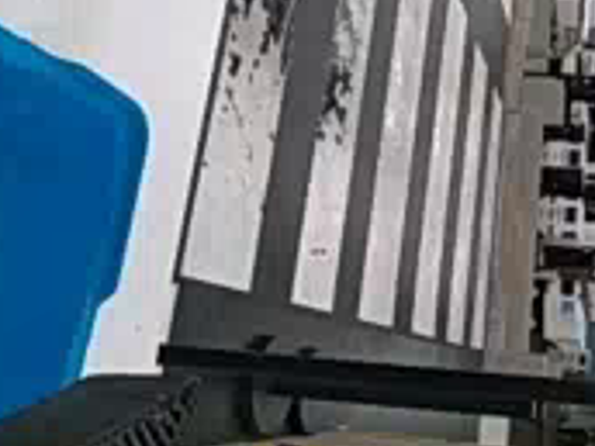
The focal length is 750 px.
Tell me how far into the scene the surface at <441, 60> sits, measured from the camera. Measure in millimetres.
4429 mm

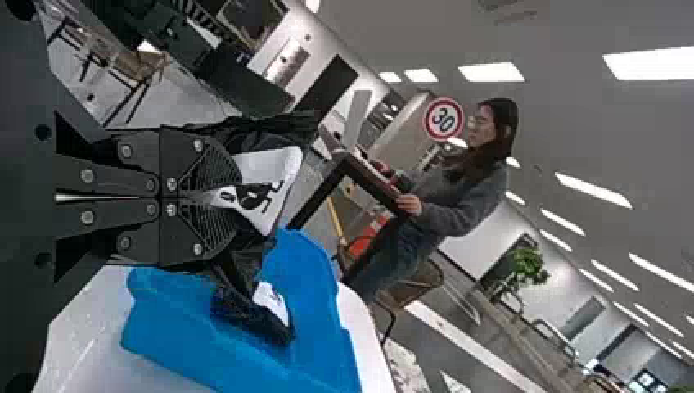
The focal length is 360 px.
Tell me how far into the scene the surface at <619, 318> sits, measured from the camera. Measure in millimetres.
5908 mm

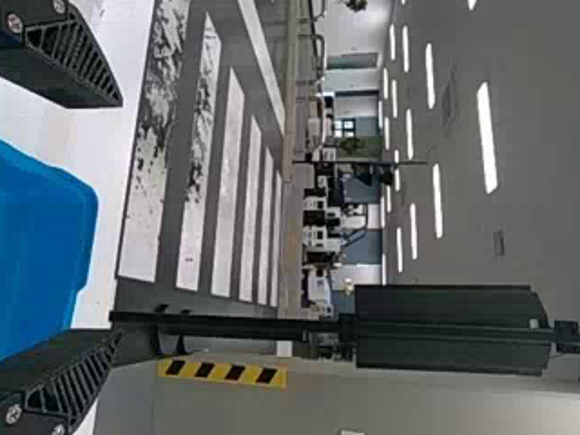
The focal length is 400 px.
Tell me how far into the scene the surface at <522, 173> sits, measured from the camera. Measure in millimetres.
3516 mm

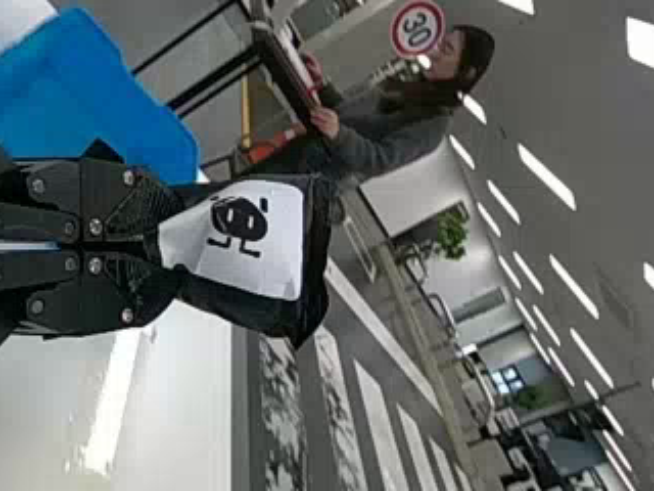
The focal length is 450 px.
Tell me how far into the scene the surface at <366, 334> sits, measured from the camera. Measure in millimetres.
4552 mm

